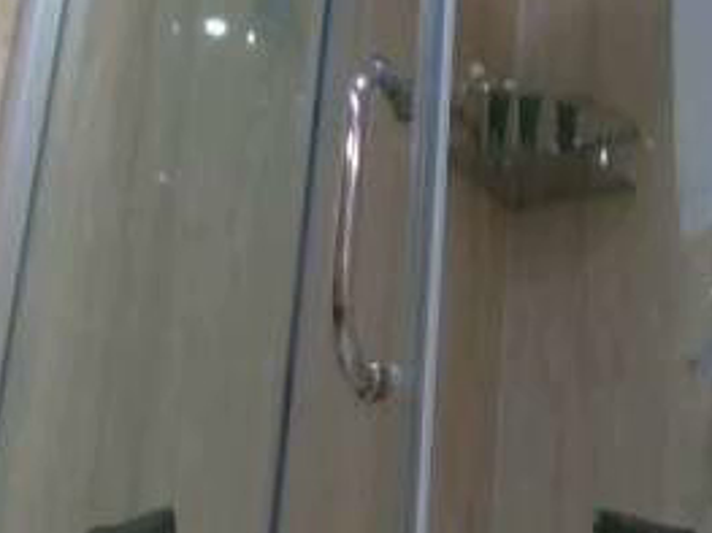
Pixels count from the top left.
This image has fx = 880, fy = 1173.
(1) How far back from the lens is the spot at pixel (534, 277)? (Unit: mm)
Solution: About 1478 mm from the camera.
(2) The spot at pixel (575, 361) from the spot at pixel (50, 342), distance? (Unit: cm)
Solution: They're about 89 cm apart.
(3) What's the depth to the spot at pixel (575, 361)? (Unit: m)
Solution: 1.40 m or so.
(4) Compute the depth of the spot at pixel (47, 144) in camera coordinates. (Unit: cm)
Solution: Maybe 83 cm.
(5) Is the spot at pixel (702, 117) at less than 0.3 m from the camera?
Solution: No.
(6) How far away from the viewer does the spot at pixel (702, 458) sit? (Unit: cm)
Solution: About 123 cm from the camera.
